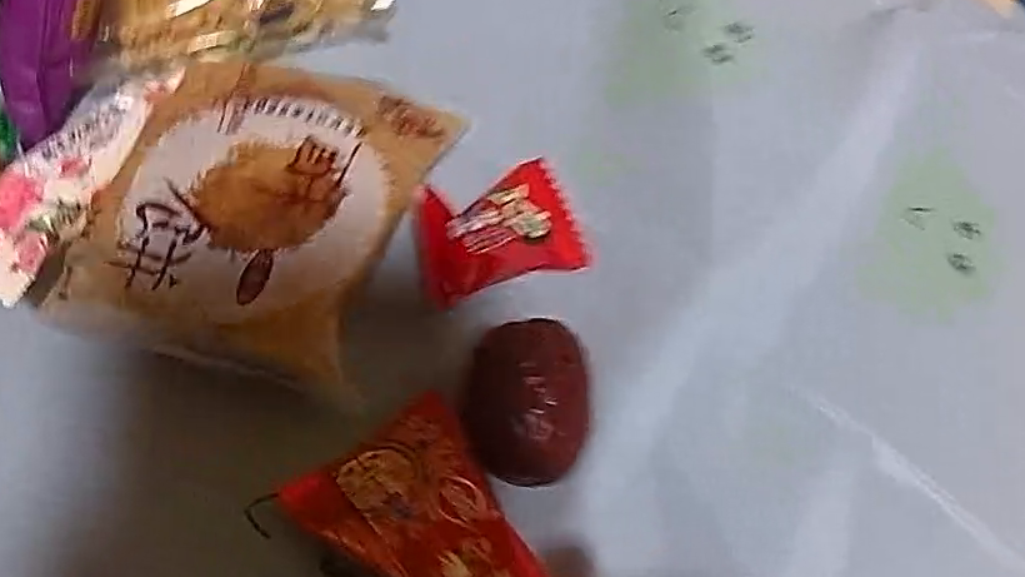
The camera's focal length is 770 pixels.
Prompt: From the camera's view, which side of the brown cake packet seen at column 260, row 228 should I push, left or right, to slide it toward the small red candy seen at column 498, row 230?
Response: Left.

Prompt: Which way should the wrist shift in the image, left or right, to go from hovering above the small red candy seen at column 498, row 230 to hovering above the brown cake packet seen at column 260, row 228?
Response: Left.

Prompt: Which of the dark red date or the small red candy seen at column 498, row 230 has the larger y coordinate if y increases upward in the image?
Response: The small red candy.

